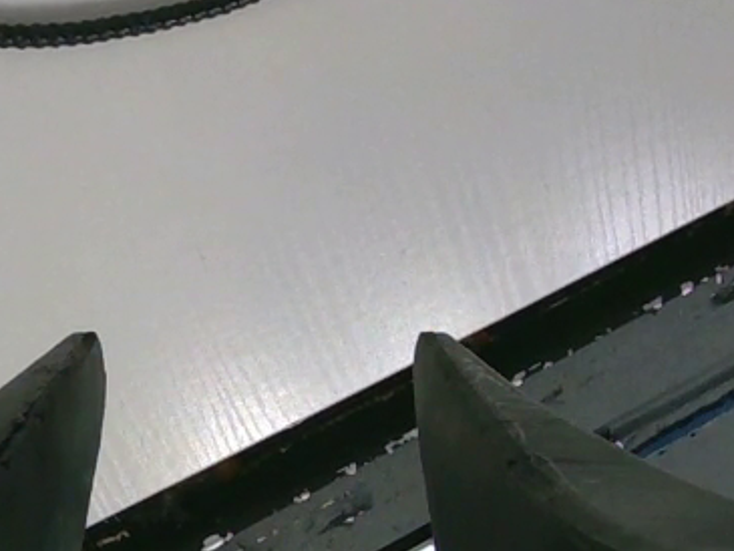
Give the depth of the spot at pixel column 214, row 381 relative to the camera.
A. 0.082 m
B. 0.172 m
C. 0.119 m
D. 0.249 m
D

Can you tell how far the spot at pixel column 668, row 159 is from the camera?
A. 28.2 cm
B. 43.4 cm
A

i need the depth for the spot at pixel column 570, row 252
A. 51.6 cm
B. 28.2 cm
B

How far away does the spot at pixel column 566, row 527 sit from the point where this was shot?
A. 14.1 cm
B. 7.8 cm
B

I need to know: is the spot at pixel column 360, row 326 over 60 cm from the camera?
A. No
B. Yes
A

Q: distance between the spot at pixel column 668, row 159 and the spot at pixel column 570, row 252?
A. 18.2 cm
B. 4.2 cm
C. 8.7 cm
B

